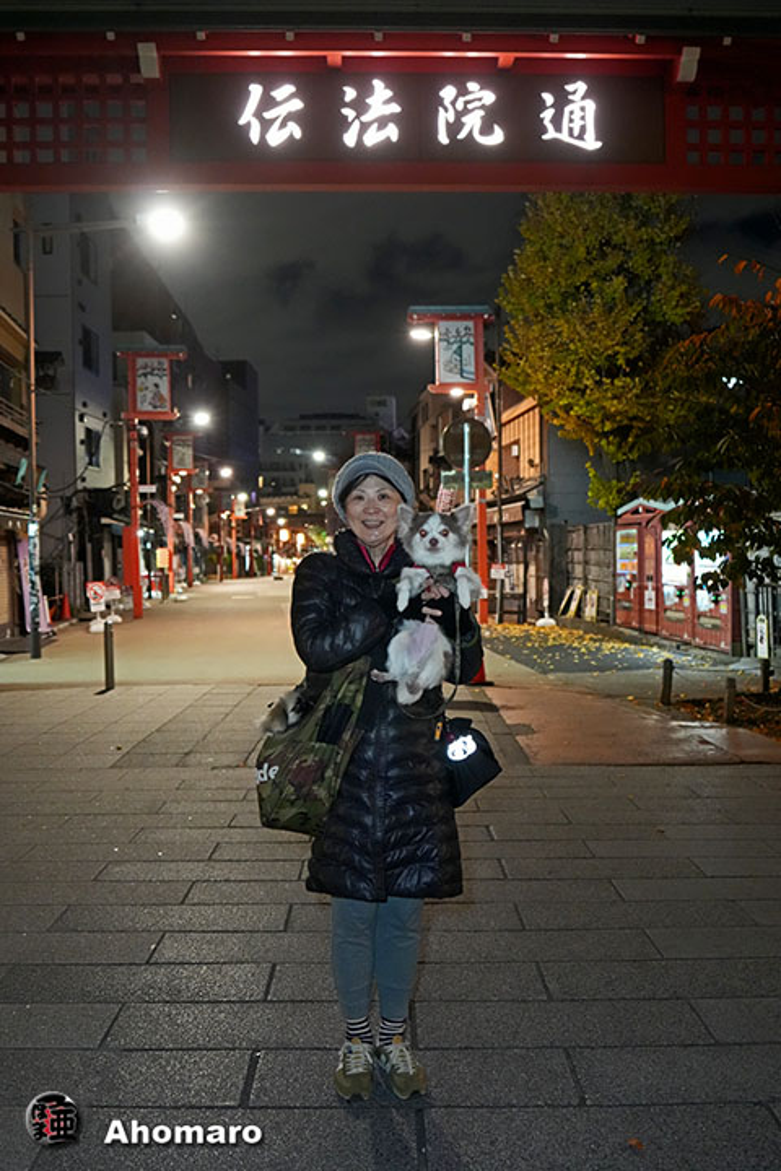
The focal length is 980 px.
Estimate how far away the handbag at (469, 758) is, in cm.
259.2
